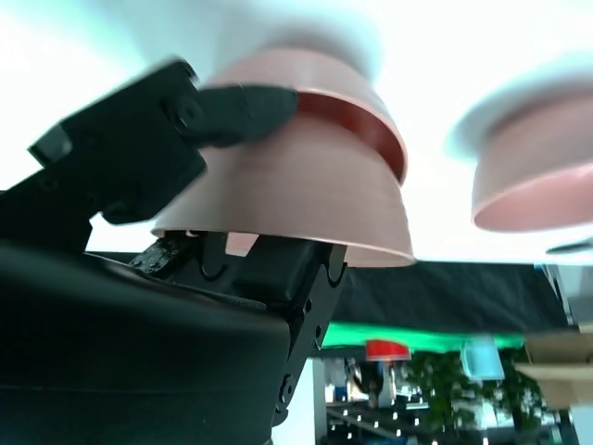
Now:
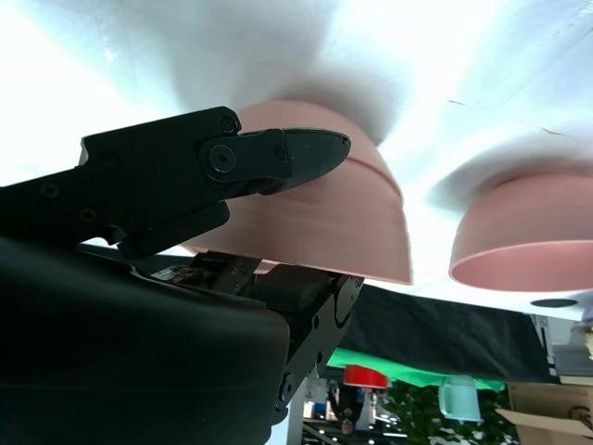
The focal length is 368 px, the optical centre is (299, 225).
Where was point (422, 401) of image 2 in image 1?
[440, 370]
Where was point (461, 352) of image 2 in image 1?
[479, 312]
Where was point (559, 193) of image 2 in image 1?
[581, 115]
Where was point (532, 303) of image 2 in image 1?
[547, 252]
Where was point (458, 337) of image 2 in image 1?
[473, 298]
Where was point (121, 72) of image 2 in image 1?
[106, 46]
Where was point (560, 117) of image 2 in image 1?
[576, 32]
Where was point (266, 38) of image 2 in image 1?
out of view
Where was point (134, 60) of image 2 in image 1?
[118, 29]
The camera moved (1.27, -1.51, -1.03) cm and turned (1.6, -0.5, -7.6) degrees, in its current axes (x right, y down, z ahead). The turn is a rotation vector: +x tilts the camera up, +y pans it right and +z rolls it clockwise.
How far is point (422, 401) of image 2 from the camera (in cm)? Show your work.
Match in image 1: (440, 370)
Lens distortion: small
With the camera's turn undone = (440, 370) rotated by (-1.6, 0.5, 7.6) degrees = (424, 400)
Disparity in x = 424 - 422 = 2 px, too small to triangulate
Depth by eye ≈ 357.9 cm
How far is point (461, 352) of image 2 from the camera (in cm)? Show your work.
Match in image 1: (479, 312)
Lens distortion: small
With the camera's turn undone = (479, 312) rotated by (-1.6, 0.5, 7.6) degrees = (470, 347)
Disparity in x = 470 - 461 = 9 px, too small to triangulate
Depth by eye ≈ 77.6 cm
